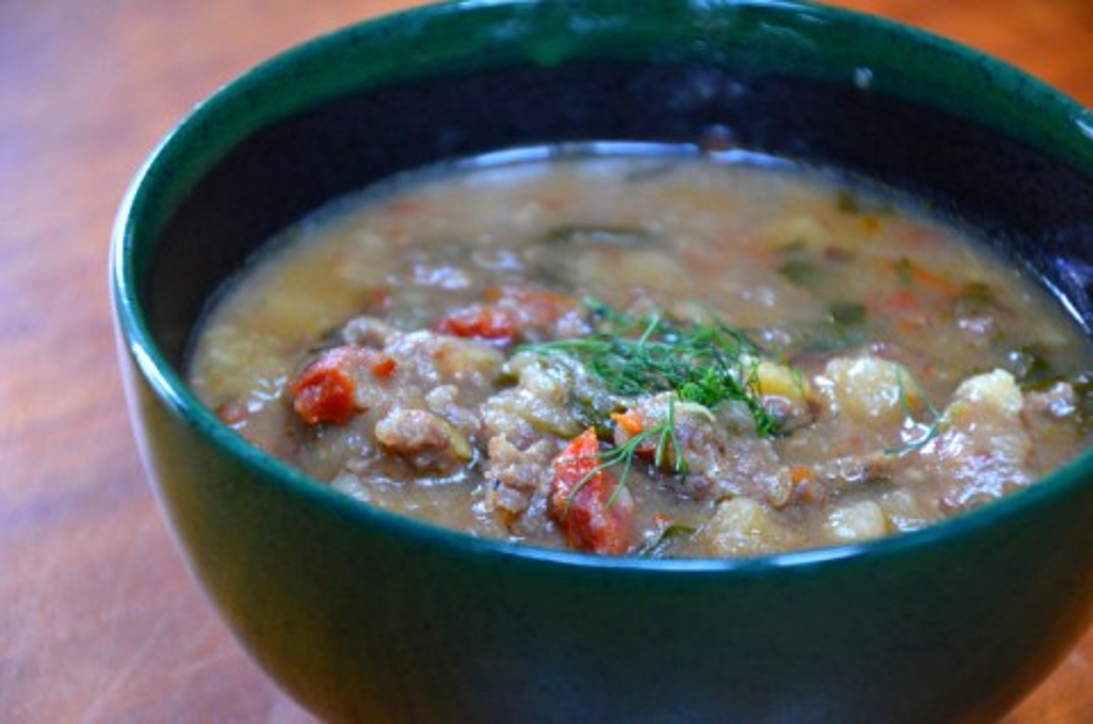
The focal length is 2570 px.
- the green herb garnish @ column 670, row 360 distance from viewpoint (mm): 384
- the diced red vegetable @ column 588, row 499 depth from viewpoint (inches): 14
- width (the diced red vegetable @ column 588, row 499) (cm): 1
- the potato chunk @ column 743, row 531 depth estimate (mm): 349
